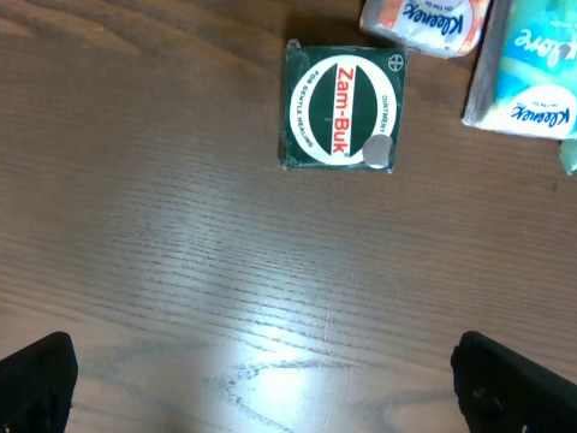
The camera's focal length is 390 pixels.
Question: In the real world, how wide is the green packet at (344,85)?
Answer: Around 5.9 cm across.

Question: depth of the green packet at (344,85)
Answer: The camera is 19.7 cm from the green packet at (344,85).

